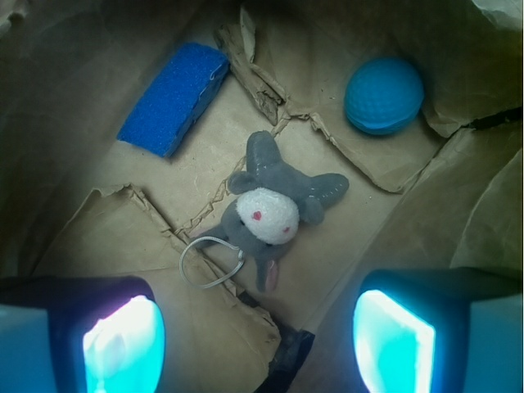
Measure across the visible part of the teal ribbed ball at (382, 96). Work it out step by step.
Physical span ≈ 3.9 cm
Opposite edges: (345, 96), (424, 96)
Apparent span = 424 − 345 = 79 px
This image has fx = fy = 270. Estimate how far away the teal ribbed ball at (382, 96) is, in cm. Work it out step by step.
Distance from the camera = focal length × physical span ÷ apparent span = 270 × 3.9 ÷ 79 = 13.3 cm
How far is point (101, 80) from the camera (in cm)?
14.6
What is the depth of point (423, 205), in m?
0.13
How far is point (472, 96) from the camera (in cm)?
11.5
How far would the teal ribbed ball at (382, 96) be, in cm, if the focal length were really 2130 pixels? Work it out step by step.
Distance from the camera = focal length × physical span ÷ apparent span = 2130 × 3.9 ÷ 79 = 105.2 cm
